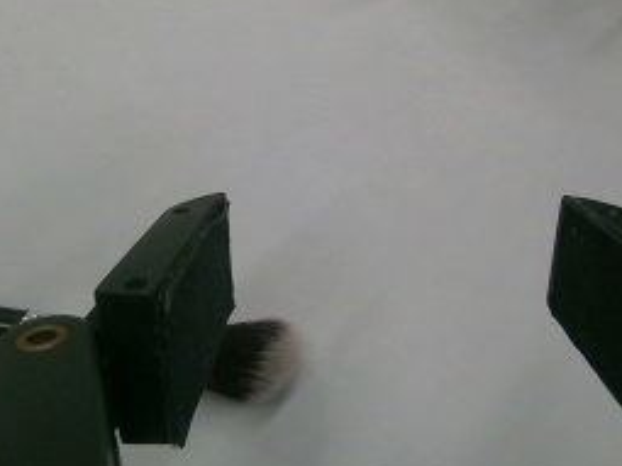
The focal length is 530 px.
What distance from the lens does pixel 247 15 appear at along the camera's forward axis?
26.6 centimetres

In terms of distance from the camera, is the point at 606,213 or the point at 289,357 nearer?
the point at 606,213

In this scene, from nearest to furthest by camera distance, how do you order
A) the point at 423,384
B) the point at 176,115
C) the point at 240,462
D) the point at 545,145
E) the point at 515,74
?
the point at 240,462, the point at 423,384, the point at 176,115, the point at 545,145, the point at 515,74

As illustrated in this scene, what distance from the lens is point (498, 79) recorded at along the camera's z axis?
10.76 inches

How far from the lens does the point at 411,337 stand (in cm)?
19.0

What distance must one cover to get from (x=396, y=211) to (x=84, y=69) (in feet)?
0.48

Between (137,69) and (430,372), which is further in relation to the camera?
(137,69)

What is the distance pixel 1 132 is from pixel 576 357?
0.23 m

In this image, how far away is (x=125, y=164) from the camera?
0.21 meters

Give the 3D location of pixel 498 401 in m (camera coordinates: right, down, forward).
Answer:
(0.066, 0.059, 0.184)

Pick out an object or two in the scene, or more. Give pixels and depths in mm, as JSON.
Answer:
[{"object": "bristle tuft", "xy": [257, 359], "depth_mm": 158}]

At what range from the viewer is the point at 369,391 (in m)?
0.18

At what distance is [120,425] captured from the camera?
0.08 metres

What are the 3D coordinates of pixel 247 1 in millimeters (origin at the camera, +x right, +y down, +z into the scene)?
(-32, -119, 271)

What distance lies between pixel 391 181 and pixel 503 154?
6.2 centimetres

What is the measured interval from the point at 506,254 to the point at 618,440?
0.258 ft

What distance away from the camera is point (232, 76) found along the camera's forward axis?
9.53 inches

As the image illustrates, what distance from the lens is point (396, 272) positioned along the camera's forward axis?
0.20 metres
